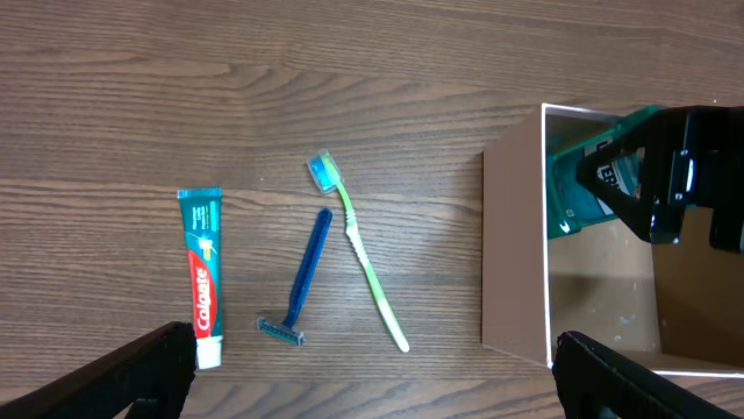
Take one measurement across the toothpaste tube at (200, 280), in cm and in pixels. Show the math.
True span ≈ 14.4 cm
Opposite edges: (199, 189), (201, 368)
Span in the image = √((201 - 199)² + (368 - 189)²) = 179 px
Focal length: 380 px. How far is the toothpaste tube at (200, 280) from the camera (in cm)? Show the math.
Distance from the camera = focal length × true span / span in the image = 380 × 14.4 / 179 = 30.6 cm
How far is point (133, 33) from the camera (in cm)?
34.9
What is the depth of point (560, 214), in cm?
30.0
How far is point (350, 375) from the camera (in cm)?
31.6
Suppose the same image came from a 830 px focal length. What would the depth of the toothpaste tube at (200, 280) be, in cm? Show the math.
Distance from the camera = focal length × true span / span in the image = 830 × 14.4 / 179 = 66.8 cm
